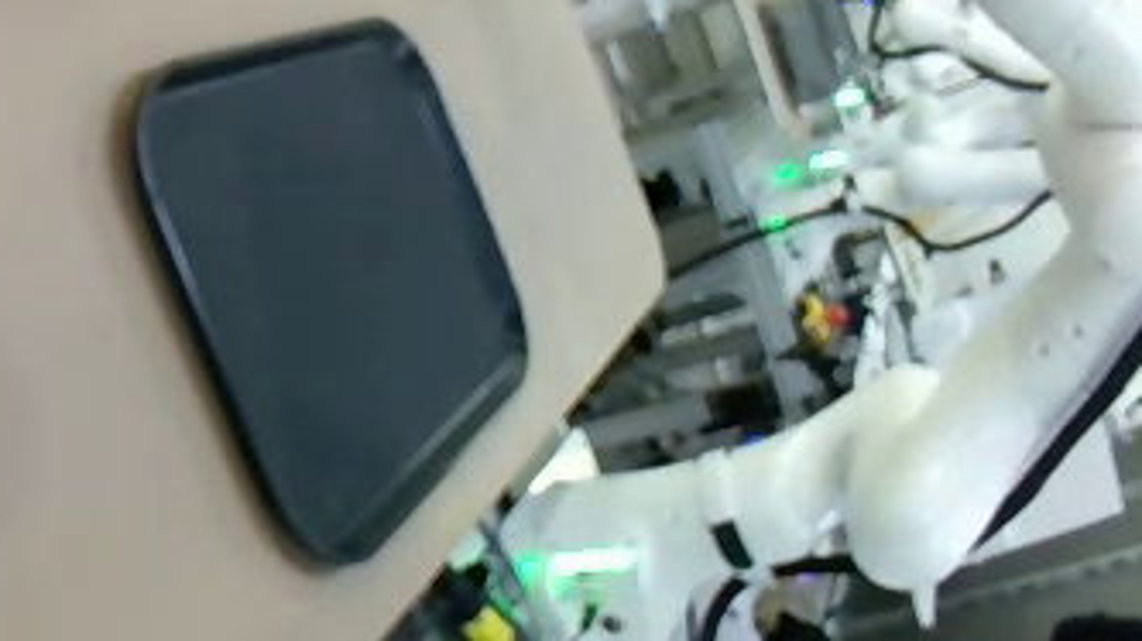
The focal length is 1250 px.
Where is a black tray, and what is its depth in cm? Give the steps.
Position in the image: (334, 262)
Edge pixels: (251, 48), (425, 491)
Size in pixels = sqrt((425 - 251)^2 + (491 - 48)^2) = 476 px
Real size ≈ 26.2 cm
Depth = focal length * real size / size in pixels = 1250 * 26.2 / 476 = 68.8 cm
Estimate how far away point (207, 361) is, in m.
0.572
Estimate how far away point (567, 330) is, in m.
0.955
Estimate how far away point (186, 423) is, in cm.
54.8
